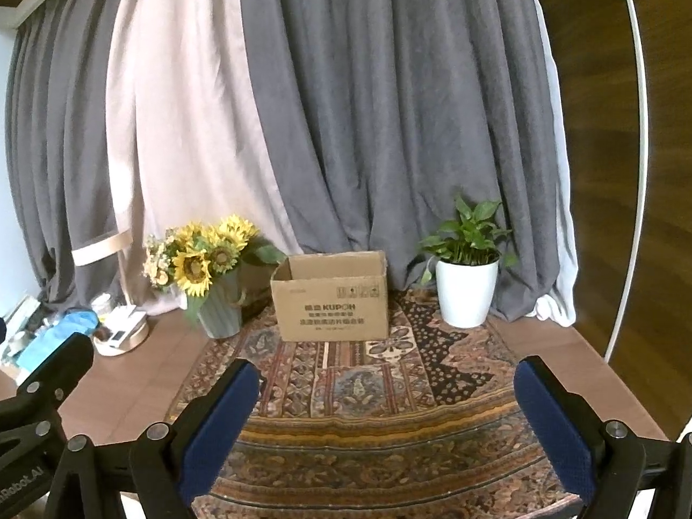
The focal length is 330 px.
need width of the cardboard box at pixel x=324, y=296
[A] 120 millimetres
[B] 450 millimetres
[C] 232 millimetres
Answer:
C
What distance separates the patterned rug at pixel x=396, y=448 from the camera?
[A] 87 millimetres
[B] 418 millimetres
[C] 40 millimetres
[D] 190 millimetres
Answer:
B
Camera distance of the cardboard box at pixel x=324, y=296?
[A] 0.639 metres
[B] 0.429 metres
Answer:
A
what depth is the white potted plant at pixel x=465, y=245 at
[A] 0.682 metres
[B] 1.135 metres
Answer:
A
